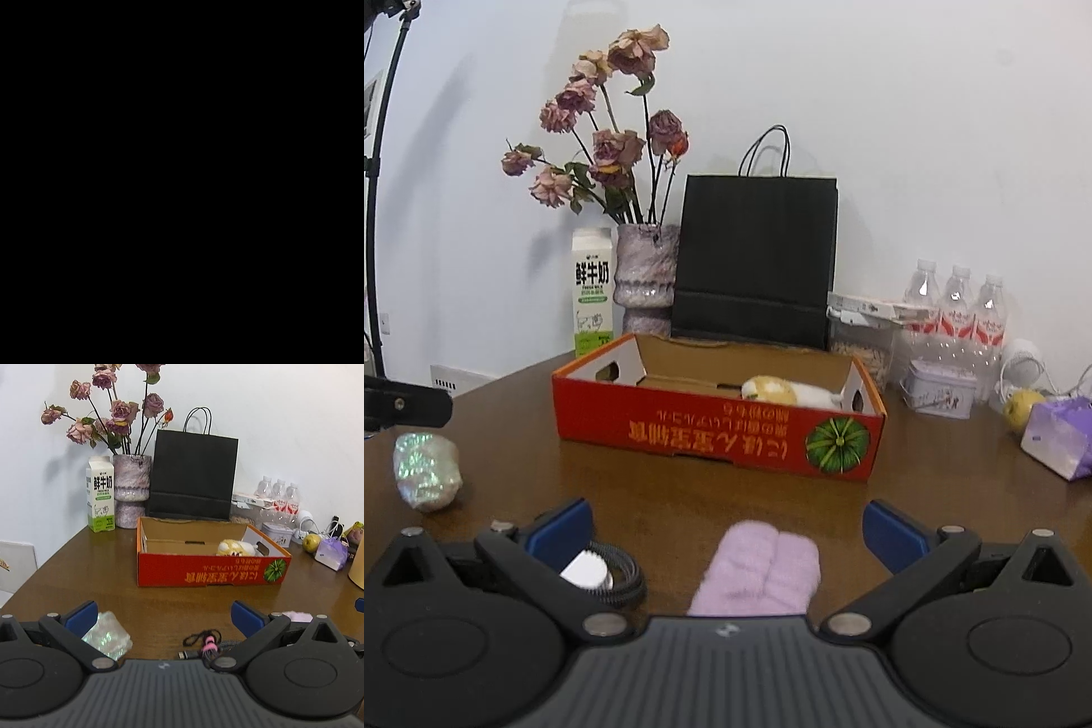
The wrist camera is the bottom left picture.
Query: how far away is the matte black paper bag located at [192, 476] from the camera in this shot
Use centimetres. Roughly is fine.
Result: 62 centimetres
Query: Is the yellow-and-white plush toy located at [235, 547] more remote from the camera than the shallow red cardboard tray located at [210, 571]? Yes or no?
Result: yes
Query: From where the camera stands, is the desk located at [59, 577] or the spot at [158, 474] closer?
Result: the desk located at [59, 577]
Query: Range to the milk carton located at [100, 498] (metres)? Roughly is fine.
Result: 0.58 metres
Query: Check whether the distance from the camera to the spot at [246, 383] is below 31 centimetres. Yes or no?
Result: no
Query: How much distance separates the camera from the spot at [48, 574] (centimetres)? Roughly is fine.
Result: 37 centimetres
